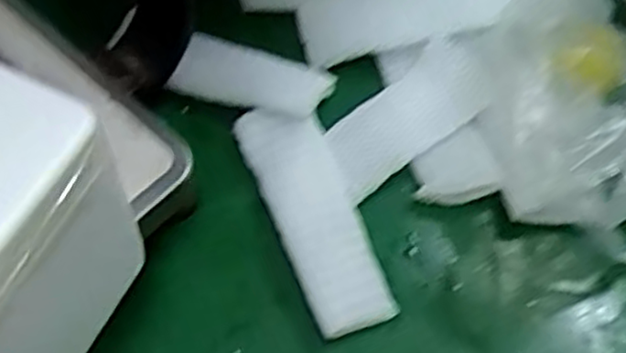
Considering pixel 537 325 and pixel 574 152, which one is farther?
pixel 537 325

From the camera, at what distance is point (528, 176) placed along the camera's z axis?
0.534m

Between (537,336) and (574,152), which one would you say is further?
(537,336)

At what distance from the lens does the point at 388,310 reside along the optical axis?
23.09 inches

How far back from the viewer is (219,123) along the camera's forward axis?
678 mm

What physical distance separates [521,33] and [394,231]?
0.202m

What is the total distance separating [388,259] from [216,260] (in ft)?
0.478

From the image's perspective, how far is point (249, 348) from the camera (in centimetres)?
56.9

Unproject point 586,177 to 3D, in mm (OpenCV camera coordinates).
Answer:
(184, 1, 499)

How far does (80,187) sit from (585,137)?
1.123 feet

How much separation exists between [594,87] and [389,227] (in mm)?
200

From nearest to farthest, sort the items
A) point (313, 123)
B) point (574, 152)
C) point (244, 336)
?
point (574, 152) → point (244, 336) → point (313, 123)

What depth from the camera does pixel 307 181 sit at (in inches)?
24.82

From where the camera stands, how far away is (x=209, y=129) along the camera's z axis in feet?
2.199

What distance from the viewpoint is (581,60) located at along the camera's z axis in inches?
21.72

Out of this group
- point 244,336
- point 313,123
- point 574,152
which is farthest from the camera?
point 313,123

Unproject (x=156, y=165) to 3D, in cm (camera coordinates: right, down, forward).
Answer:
(-11.6, -0.8, 53.8)

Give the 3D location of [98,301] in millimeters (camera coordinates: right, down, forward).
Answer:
(-133, 77, 452)

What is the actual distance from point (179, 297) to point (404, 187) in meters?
0.213

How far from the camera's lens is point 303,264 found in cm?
58.3

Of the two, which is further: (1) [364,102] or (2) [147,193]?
(1) [364,102]

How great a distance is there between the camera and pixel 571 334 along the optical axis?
599 mm

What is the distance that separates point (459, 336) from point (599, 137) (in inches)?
7.65
